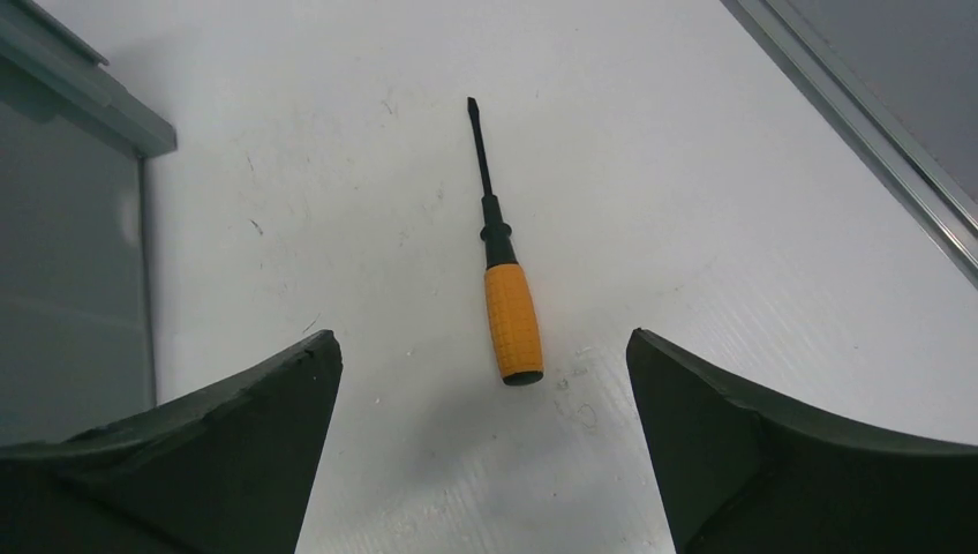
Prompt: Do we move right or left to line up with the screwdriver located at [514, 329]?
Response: right

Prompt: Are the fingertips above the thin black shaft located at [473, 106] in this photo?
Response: no

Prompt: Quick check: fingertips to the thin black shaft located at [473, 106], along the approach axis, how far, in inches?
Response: ~6.8 in

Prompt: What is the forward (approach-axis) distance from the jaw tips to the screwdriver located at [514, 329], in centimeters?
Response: ~4.3 cm

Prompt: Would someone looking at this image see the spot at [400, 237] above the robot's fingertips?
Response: yes

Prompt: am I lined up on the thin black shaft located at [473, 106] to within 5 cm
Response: yes

